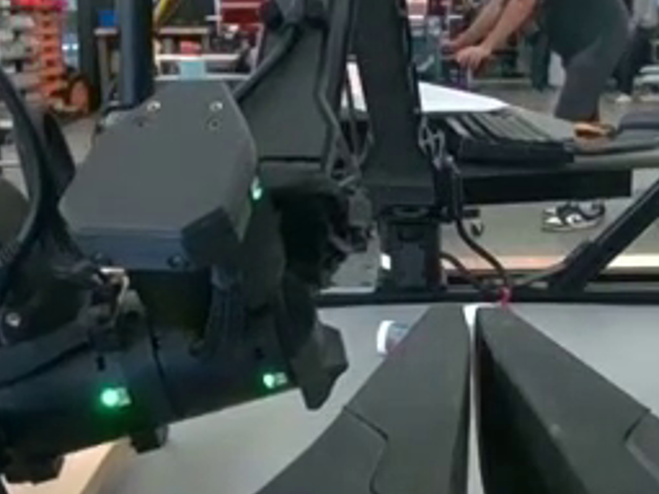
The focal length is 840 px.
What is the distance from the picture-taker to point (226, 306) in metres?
0.305

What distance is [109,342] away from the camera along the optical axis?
0.310m

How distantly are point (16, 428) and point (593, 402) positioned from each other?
0.917 feet

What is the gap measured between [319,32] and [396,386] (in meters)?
0.323

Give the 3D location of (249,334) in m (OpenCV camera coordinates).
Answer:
(-0.029, 0.032, 0.314)

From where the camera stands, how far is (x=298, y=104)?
0.365 meters

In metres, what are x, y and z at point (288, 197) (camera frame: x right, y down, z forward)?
(-0.016, -0.020, 0.344)

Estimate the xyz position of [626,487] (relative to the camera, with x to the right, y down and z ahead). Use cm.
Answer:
(2.2, 1.8, 6.1)

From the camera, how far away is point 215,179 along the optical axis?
0.886 ft

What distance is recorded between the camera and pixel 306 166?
1.147 feet

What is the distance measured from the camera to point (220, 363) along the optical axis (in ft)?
1.030

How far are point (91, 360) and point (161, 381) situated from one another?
0.026m

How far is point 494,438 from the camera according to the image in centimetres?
8.9

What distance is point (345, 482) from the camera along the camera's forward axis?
6.4 cm

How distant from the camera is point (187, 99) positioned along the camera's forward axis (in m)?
0.279
